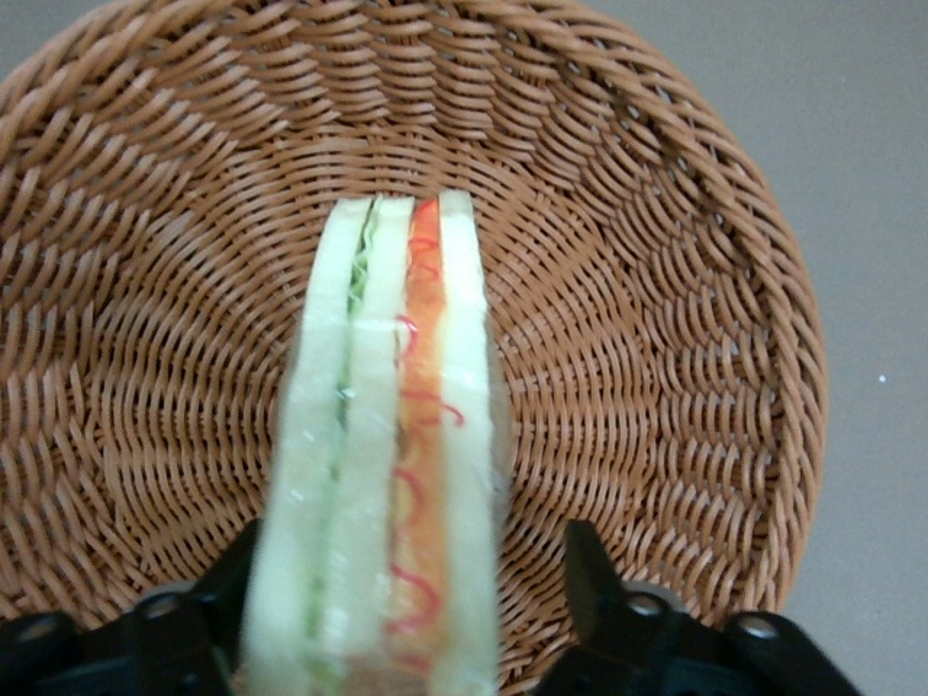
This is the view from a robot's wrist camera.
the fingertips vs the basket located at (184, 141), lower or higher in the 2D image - Lower.
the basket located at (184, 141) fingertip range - 0.152 metres.
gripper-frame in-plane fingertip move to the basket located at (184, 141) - Left by 0.083 metres / up by 0.119 metres.
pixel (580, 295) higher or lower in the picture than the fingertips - Higher.
